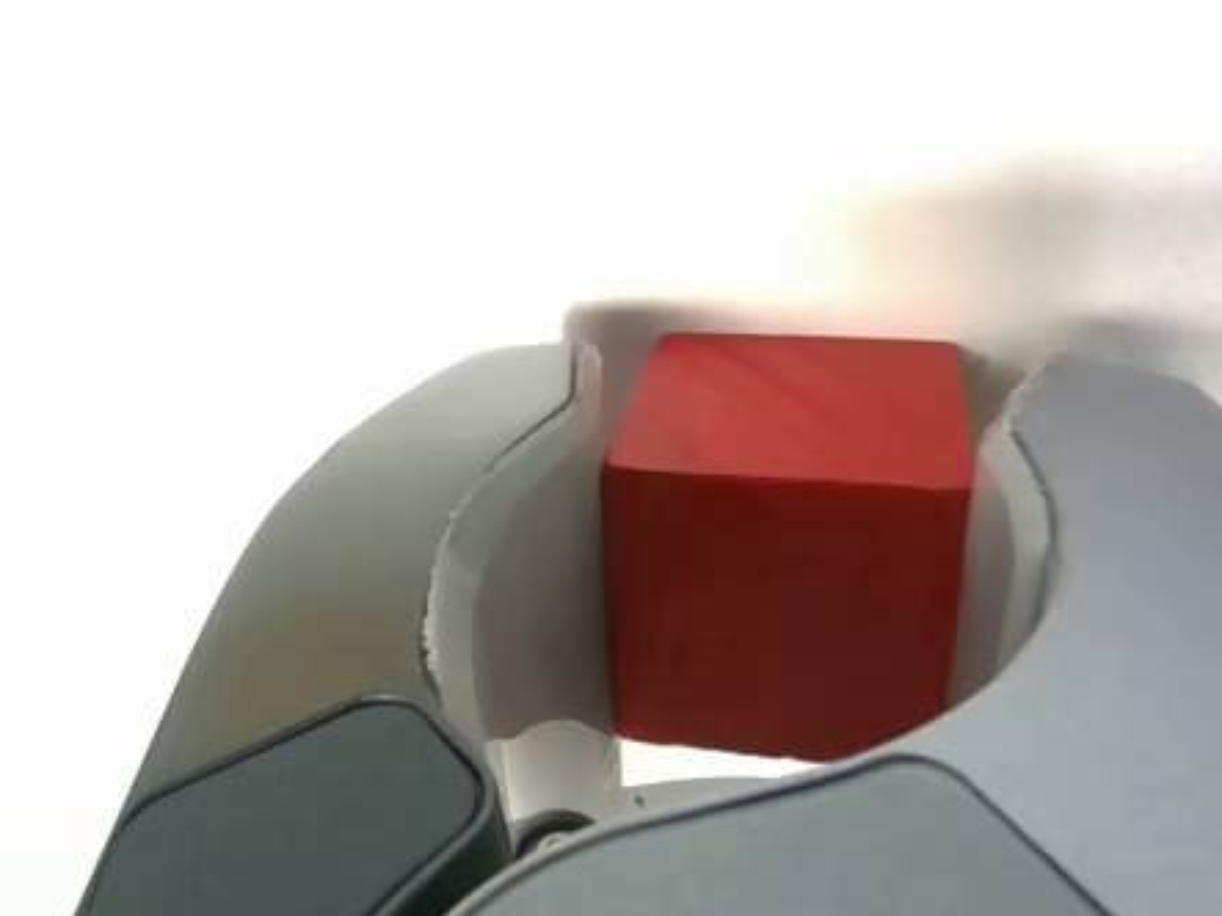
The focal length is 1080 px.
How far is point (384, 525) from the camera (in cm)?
9.0
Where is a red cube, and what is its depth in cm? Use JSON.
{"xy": [787, 539], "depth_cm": 11.5}
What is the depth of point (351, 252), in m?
0.16
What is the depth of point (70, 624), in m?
0.21
